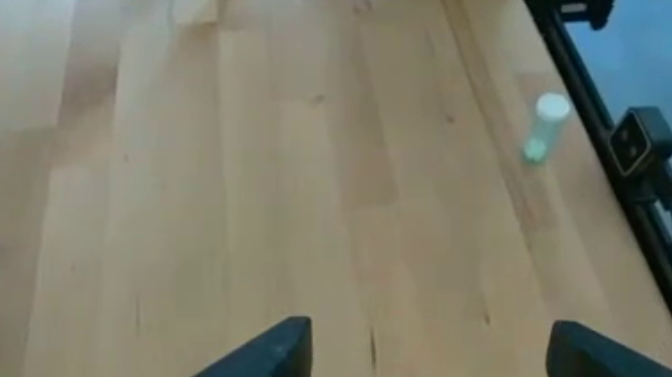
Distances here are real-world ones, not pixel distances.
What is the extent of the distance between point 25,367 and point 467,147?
0.39 meters

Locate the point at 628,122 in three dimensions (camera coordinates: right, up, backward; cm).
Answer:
(24.9, 5.6, -48.2)

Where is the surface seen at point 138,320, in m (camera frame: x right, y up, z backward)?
(-0.140, -0.095, -0.415)

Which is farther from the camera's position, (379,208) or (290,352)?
(379,208)

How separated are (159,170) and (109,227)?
66mm

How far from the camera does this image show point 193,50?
601 mm

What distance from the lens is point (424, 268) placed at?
0.44 m

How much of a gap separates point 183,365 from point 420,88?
337mm

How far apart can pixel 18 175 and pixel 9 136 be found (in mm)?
48

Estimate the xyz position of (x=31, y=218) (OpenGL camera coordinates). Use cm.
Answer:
(-23.8, -2.5, -47.1)

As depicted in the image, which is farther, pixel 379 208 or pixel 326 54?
pixel 326 54

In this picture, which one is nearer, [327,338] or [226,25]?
[327,338]

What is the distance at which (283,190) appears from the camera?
1.610 ft

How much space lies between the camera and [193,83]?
1.874ft

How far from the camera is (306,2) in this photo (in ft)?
2.14

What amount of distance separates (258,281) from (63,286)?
14.1cm

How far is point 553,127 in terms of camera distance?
47.6 centimetres

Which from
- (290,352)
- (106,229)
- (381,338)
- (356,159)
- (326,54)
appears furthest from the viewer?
(326,54)

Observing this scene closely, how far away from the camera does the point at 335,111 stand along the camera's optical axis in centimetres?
54.9

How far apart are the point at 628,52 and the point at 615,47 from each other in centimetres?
4.3

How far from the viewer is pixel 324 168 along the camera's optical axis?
0.51m

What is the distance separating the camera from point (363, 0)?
25.87 inches

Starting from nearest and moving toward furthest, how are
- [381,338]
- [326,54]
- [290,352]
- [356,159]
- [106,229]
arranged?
1. [290,352]
2. [381,338]
3. [106,229]
4. [356,159]
5. [326,54]
